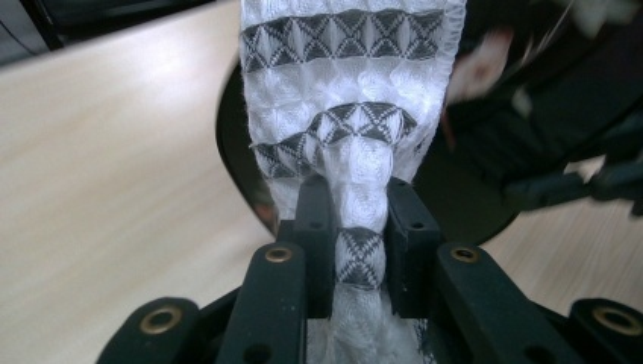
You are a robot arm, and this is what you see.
The spot at (225, 251) lies at roughly 26.2 centimeters from the camera.
By my estimate, the spot at (53, 126) is 30.3 centimeters from the camera.
From the lens, the spot at (508, 56) is about 14.0 centimeters away.
